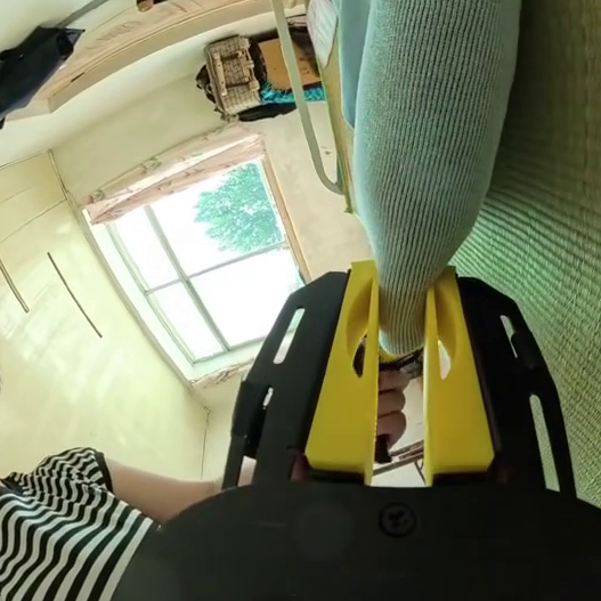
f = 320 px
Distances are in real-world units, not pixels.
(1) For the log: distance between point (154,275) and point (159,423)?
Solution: ~1.98 metres.
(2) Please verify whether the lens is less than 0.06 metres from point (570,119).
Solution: No.
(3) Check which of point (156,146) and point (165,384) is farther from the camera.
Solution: Point (165,384).
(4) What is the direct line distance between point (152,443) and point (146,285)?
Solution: ~2.07 metres.
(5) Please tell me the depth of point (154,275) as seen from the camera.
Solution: ~4.29 metres.
